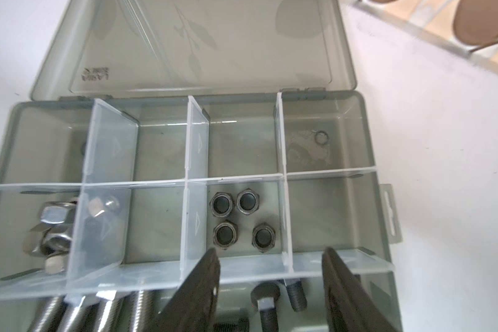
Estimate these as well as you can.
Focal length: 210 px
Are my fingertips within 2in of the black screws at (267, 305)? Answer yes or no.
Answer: no
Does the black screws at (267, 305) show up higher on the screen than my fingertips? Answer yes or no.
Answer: no
